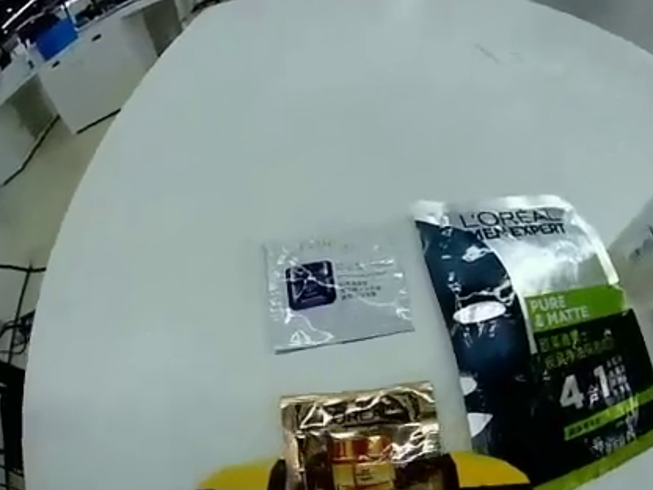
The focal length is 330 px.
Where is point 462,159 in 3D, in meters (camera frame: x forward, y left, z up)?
(0.195, -0.084, 0.058)

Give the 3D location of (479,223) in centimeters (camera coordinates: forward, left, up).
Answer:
(16.3, -8.0, 1.4)

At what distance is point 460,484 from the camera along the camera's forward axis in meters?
0.07

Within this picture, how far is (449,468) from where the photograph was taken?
2.98 inches

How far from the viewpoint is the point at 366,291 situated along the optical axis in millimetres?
148

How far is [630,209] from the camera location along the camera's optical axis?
0.542 ft

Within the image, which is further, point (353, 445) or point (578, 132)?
point (578, 132)

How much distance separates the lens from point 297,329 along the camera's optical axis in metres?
0.14

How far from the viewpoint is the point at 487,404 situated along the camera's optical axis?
0.11m

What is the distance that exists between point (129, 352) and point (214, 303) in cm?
5.4

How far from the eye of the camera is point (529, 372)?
115mm

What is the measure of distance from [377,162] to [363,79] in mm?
119

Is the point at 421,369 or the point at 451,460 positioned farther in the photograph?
the point at 421,369

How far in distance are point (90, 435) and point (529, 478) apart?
21.1 centimetres

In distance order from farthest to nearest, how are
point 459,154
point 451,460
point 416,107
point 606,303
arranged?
point 416,107 > point 459,154 > point 606,303 > point 451,460

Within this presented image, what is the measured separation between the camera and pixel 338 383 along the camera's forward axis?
0.413 feet

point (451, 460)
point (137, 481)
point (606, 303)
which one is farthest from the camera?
point (606, 303)

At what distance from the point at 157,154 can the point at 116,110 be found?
2.50 m

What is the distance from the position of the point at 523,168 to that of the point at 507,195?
0.03 meters

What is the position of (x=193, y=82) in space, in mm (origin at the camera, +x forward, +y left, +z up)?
(314, 146, 184)

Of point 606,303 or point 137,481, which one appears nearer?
point 137,481

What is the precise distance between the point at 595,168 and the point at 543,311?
152 mm

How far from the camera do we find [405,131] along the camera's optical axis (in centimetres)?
21.5
